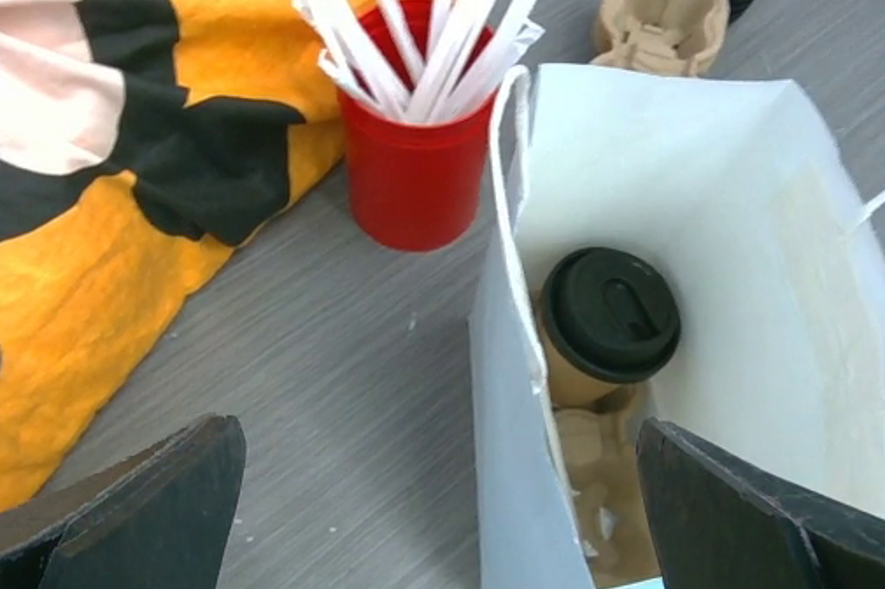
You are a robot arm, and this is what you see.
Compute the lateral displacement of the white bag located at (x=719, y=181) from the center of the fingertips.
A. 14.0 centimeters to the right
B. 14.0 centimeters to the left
A.
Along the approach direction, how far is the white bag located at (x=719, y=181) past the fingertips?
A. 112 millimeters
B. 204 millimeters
B.
